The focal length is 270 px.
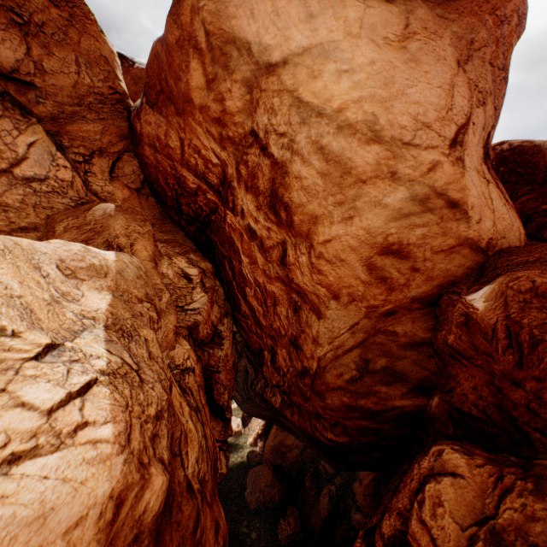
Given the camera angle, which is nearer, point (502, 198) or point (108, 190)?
point (502, 198)

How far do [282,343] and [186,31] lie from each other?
44.1ft

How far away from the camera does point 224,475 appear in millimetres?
13641

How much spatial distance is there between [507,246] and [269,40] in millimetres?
12103

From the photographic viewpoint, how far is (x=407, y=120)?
9453 mm

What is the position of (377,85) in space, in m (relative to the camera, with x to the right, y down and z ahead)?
(3.49, -6.33, 9.18)

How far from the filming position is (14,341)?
197 inches

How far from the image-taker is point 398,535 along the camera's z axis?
27.6ft

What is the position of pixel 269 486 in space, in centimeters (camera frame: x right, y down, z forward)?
(-34, 1883, 2416)

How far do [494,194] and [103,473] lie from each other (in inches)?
606

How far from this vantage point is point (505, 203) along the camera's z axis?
11.9 m

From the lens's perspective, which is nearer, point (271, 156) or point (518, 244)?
point (271, 156)

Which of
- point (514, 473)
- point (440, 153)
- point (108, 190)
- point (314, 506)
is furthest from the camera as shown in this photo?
point (314, 506)

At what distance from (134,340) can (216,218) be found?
9103mm

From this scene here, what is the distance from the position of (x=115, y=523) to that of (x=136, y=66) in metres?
30.1

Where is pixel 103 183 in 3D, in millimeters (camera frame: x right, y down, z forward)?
(-9193, -4886, 14820)

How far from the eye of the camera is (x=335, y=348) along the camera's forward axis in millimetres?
11359

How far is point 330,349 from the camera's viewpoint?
11.4 metres

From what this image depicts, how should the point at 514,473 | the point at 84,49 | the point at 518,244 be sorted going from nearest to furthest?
1. the point at 514,473
2. the point at 518,244
3. the point at 84,49

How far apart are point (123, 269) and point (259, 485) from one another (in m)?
24.4

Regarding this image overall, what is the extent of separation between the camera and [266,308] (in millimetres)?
13461

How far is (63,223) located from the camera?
11.7 meters

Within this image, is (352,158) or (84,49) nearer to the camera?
(352,158)
